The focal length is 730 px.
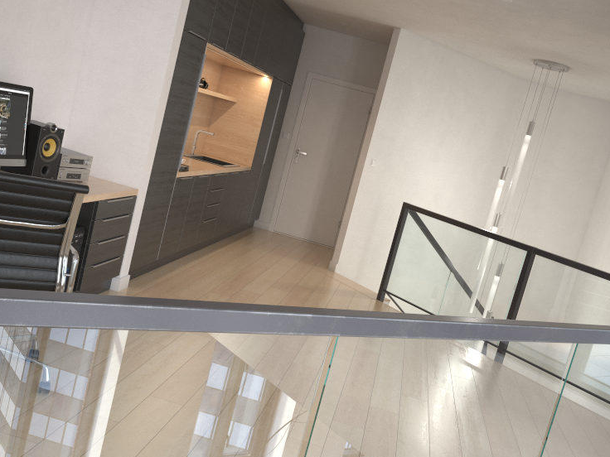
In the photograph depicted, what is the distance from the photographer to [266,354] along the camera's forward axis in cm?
158

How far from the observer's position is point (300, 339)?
1623mm

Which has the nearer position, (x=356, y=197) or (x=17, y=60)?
(x=17, y=60)

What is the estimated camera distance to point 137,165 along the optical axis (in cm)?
519

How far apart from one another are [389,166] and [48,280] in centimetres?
529

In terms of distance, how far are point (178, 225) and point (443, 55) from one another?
3.71 metres

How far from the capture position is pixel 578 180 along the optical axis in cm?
911

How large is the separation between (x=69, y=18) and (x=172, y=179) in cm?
147

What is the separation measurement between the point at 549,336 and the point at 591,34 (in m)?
4.11

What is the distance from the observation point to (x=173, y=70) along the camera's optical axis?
5232 millimetres

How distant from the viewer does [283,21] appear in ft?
26.6

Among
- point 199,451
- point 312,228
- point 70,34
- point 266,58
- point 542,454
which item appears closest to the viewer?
point 199,451

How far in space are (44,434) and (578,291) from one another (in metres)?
4.92

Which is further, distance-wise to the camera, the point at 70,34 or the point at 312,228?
the point at 312,228

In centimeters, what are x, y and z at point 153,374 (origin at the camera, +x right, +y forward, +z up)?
(-29, 143, -28)

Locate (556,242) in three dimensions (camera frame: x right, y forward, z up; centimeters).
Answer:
(321, 923, -18)

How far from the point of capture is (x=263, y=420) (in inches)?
63.9

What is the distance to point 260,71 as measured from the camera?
7.71m

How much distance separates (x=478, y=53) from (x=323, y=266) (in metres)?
2.89

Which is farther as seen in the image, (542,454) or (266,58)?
(266,58)

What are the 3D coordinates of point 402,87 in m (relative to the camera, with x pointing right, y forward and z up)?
(1.05, 7.94, 1.53)

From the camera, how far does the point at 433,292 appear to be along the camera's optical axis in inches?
263

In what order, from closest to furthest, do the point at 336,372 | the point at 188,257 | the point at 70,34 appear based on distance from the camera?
the point at 336,372 → the point at 70,34 → the point at 188,257
